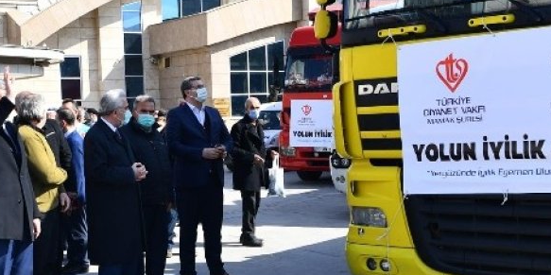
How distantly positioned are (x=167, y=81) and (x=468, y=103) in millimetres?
28565

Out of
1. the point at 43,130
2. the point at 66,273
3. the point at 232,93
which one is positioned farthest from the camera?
the point at 232,93

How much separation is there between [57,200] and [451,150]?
10.6 ft

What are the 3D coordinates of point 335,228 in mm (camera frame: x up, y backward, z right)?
(-1288, -11974, 836)

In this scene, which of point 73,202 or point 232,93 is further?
point 232,93

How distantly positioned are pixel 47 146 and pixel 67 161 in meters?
1.39

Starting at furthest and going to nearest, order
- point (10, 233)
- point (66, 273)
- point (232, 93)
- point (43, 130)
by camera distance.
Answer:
point (232, 93) → point (66, 273) → point (43, 130) → point (10, 233)

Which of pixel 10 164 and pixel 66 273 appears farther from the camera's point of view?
pixel 66 273

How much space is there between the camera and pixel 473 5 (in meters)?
5.77

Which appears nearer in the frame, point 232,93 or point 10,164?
point 10,164

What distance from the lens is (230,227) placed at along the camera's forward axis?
1258 centimetres

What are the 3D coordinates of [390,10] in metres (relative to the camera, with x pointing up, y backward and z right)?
(0.91, -6.18, 0.83)

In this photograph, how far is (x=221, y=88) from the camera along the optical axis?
32.1 metres

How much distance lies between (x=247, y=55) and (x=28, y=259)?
2751 cm

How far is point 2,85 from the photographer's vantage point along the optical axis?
18.5 feet

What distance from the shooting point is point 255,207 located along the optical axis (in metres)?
10.7

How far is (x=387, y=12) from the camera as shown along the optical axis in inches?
243

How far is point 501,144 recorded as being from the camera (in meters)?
5.70

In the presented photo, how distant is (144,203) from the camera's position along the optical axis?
7497 mm

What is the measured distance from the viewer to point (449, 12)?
232 inches

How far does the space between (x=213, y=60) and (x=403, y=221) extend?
86.5 feet

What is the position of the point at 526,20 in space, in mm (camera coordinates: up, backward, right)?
(750, -5559, 1607)

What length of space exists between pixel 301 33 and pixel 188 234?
9.16 meters
